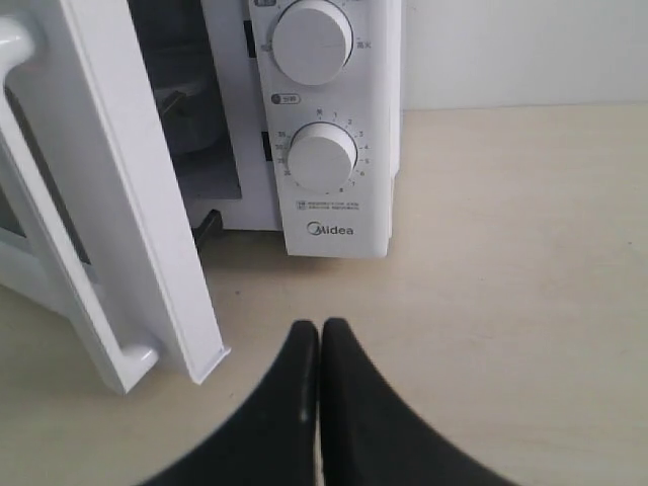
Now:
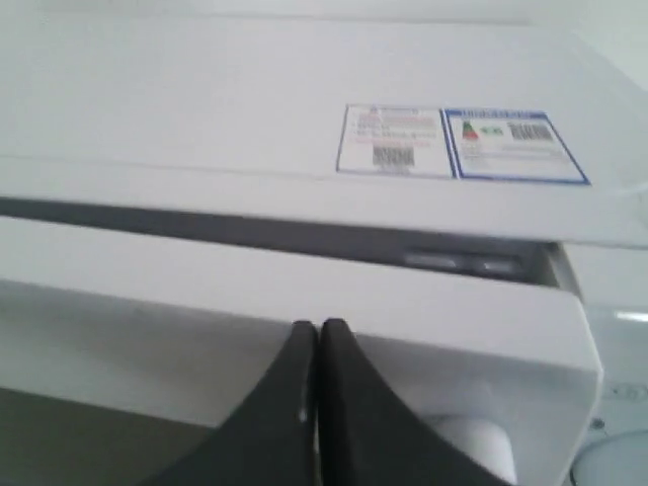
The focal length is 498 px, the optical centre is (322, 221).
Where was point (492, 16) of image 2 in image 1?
out of view
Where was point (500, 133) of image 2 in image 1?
out of view
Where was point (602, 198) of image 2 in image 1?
out of view
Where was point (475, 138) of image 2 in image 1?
out of view
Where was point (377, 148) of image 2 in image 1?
out of view
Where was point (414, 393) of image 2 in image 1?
out of view
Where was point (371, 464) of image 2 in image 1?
on the gripper
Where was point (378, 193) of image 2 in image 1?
out of view
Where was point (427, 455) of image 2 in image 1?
on the gripper
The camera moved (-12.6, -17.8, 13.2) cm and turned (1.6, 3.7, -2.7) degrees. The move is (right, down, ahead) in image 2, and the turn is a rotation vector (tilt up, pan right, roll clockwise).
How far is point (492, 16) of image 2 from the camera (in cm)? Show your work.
Same point in image 1: out of view, so can't triangulate
Estimated depth ≈ 38.6 cm
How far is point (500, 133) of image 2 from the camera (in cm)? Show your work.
Same point in image 1: out of view, so can't triangulate
Estimated depth ≈ 21.4 cm
